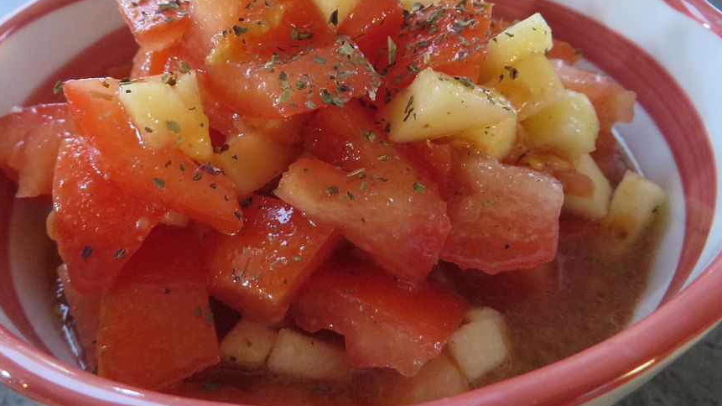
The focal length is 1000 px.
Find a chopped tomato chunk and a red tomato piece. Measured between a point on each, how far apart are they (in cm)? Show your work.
Chopped tomato chunk: pixel (370, 191), depth ≈ 16.1 cm
Red tomato piece: pixel (148, 163), depth ≈ 16.2 cm
Difference in the image plane ≈ 3.6 cm
Depth difference = 16.2 − 16.1 = 0.1 cm
Straight-line distance = √(difference in the image plane² + depth difference²) = √(3.6² + 0.1²) = 3.6 cm
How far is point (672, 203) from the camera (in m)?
0.186
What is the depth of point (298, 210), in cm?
16.5
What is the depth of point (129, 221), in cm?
16.4
